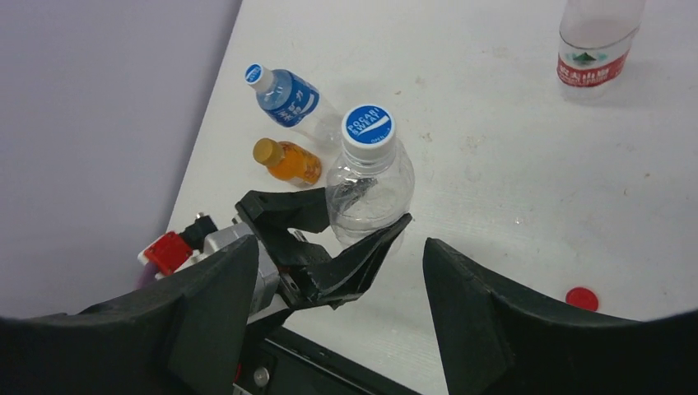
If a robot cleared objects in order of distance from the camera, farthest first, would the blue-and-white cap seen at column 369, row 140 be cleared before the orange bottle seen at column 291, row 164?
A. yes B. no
B
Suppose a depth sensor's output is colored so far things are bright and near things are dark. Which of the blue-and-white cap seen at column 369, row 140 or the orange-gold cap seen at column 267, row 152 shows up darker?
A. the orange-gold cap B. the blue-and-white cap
B
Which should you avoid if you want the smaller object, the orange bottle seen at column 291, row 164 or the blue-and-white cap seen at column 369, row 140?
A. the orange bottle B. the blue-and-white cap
A
